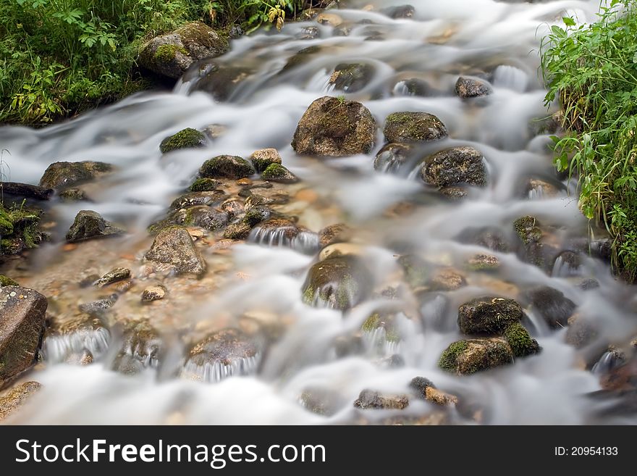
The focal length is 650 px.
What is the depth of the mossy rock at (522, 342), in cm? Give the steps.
Edges: (513, 323), (529, 356)
Actual span ≈ 21.0 cm
Span in pixels = √((529 - 513)² + (356 - 323)²) = 37 px
Distance = focal length · actual span / span in pixels = 650 · 21.0 / 37 = 368.9 cm
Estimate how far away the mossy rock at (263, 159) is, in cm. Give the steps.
Edges: (252, 164), (278, 153)
Actual span ≈ 27.1 cm
Span in pixels = √((278 - 252)² + (164 - 153)²) = 28 px
Distance = focal length · actual span / span in pixels = 650 · 27.1 / 28 = 629.1 cm
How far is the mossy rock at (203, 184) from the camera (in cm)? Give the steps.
Edges: (190, 185), (221, 183)
Actual span ≈ 27.9 cm
Span in pixels = √((221 - 190)² + (185 - 183)²) = 31 px
Distance = focal length · actual span / span in pixels = 650 · 27.9 / 31 = 585.0 cm
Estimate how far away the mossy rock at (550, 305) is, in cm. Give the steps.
Edges: (534, 289), (565, 326)
Actual span ≈ 30.3 cm
Span in pixels = √((565 - 534)² + (326 - 289)²) = 48 px
Distance = focal length · actual span / span in pixels = 650 · 30.3 / 48 = 410.3 cm
